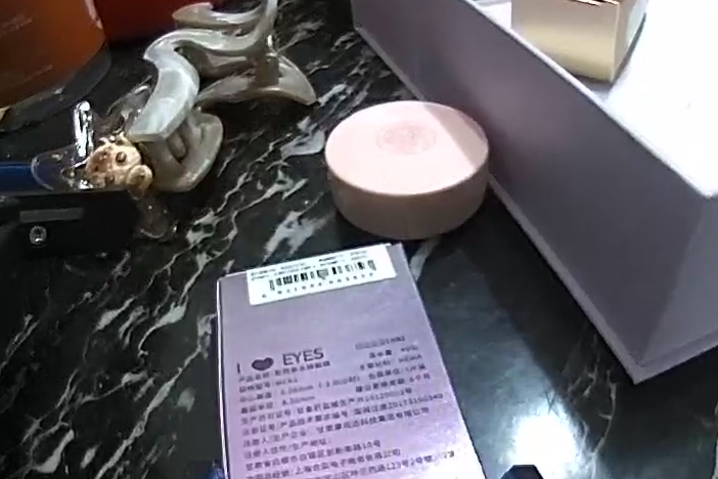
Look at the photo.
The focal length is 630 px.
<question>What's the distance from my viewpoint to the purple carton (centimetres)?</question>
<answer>11.9</answer>
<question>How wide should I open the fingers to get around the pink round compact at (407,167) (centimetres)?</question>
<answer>4.6</answer>
